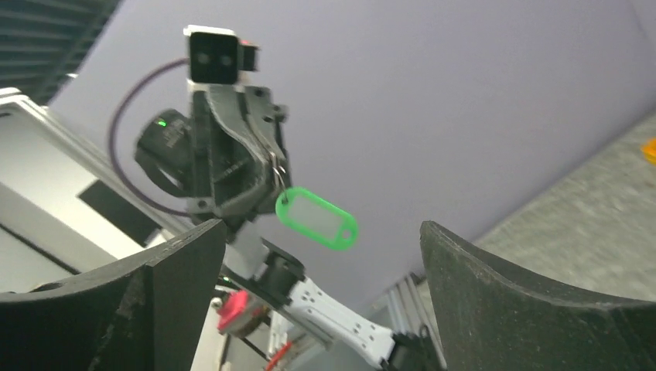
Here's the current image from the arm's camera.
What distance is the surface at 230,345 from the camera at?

3.074 meters.

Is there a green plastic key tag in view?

Yes.

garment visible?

No.

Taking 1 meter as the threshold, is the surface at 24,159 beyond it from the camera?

Yes.

